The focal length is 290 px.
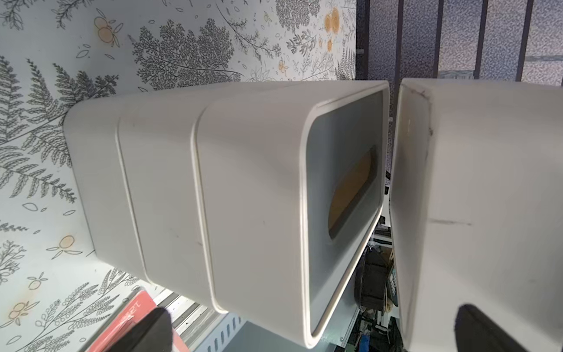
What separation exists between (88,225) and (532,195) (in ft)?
0.88

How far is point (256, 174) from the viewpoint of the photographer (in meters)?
0.13

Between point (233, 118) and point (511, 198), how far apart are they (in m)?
0.12

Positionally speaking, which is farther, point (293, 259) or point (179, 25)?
point (179, 25)

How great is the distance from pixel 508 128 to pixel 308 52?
0.43 meters

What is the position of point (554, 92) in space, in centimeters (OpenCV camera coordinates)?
(10.2, -2.9, 9.7)

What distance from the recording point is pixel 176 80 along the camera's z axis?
27.5 centimetres

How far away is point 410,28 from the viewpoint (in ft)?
2.21

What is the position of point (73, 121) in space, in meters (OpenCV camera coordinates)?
(-0.134, -0.034, 0.202)

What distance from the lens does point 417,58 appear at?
0.69 metres

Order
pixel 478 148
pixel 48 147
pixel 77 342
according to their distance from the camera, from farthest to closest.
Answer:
1. pixel 77 342
2. pixel 48 147
3. pixel 478 148

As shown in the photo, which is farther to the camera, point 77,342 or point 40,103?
point 77,342

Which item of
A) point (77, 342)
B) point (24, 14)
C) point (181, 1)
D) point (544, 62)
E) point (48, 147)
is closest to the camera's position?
point (24, 14)

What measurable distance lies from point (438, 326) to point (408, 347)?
0.060ft

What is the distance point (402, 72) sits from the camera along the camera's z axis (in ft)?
2.34

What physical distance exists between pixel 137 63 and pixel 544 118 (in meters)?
0.27

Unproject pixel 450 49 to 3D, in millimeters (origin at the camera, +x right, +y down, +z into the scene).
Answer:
(406, -283, 644)

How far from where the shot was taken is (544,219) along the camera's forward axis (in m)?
0.10

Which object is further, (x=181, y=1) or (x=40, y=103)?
(x=181, y=1)

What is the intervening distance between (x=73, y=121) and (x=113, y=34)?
6.9 centimetres

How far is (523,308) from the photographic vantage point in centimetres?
10.8

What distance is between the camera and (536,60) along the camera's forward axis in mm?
565

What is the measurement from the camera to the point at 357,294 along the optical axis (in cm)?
92.6
